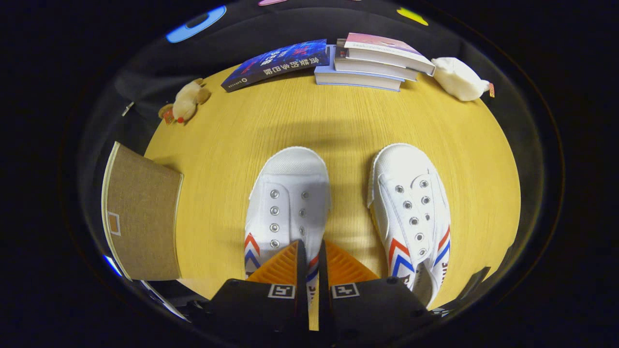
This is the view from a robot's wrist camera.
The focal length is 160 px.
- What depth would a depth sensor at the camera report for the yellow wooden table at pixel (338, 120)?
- 8.5 inches
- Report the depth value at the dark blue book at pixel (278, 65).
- 9.1 inches
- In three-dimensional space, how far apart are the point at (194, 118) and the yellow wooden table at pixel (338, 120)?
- 15.5 inches
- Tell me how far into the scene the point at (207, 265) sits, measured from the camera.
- 7.1 inches
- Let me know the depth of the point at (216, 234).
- 7.6 inches
